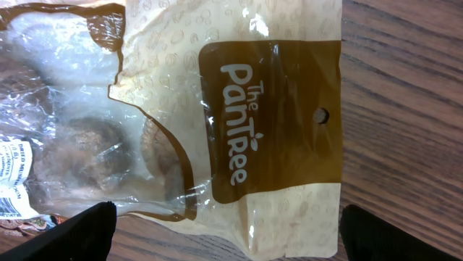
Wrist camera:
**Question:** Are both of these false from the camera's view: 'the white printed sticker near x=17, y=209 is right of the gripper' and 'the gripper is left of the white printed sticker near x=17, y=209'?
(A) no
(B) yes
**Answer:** (B)

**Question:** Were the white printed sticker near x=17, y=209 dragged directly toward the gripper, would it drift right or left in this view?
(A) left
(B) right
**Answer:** (B)

